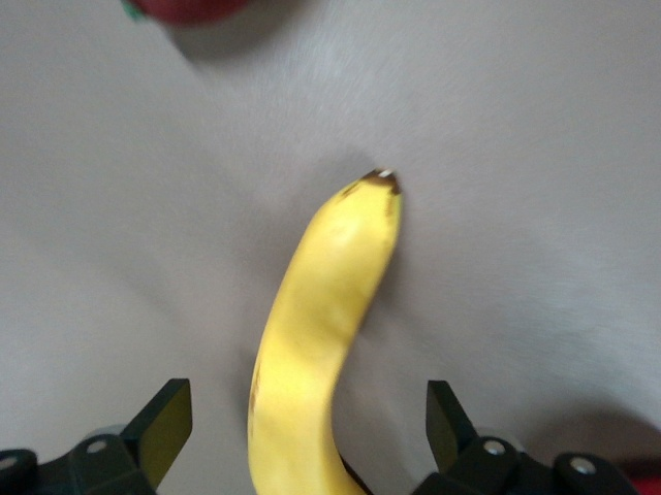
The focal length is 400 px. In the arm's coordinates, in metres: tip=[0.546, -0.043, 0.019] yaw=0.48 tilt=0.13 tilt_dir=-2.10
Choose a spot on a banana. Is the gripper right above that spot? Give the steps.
Banana: at (320, 309)
Where the gripper would land: (308, 403)
Error right in the picture ≈ 0.007 m
Error up in the picture ≈ 0.041 m
Picture right, in the arm's axes = (cos(yaw), sin(yaw)) = (cos(0.48), sin(0.48)) = (0.887, 0.462)
Picture up, in the arm's axes = (-sin(yaw), cos(yaw)) = (-0.462, 0.887)
Move = error right · picture right + error up · picture up = 0.007 · (0.887, 0.462) + 0.041 · (-0.462, 0.887) = (-0.013, 0.040) m
Goal = tip + move = (0.546, -0.043) + (-0.013, 0.040) = (0.533, -0.003) m
Distance to move = √((-0.013)² + 0.040²) = 0.042 m
Lined up (within 0.02 m)? 0.042 ≥ 0.02, so no
